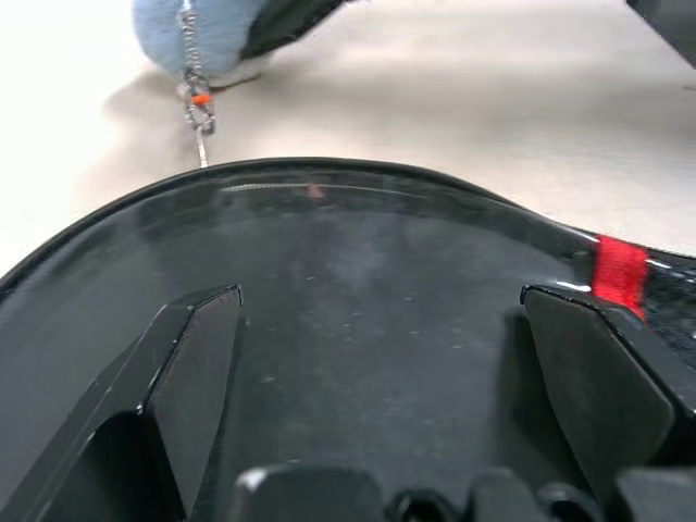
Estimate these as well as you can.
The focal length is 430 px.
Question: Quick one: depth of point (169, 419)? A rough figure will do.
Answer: Maybe 6 centimeters.

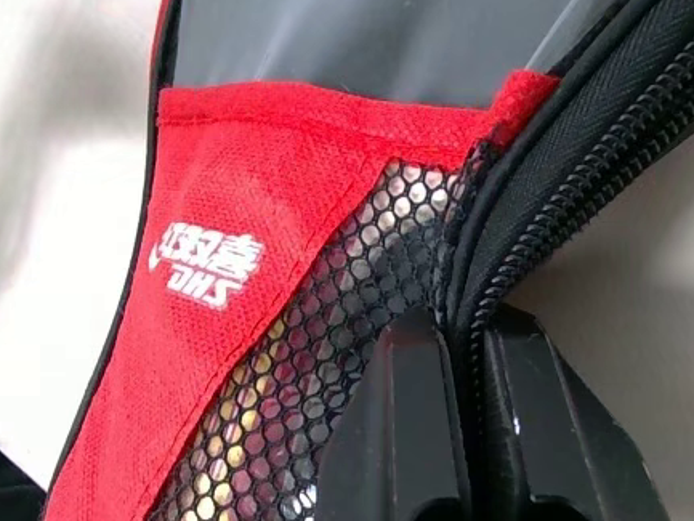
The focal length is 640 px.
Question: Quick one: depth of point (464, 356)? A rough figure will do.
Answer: Maybe 8 centimeters.

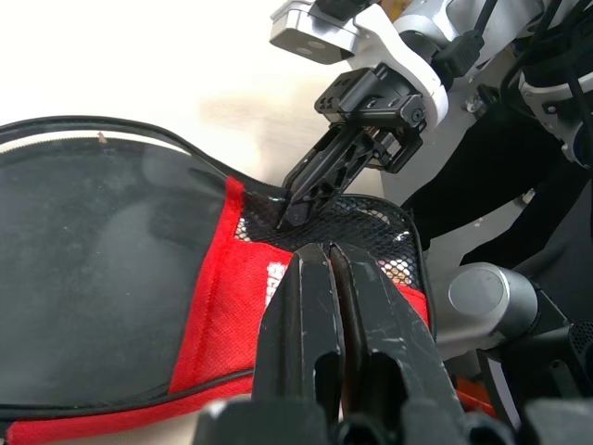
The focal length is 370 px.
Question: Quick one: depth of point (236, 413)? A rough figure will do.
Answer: Maybe 5 centimeters.

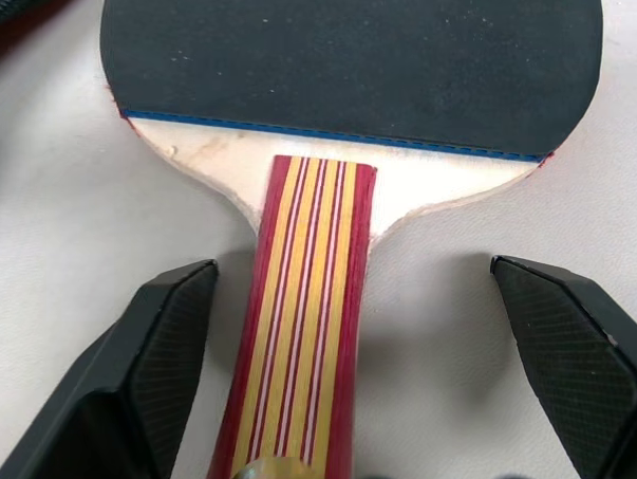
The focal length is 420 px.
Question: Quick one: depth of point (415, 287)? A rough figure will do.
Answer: Maybe 11 centimeters.

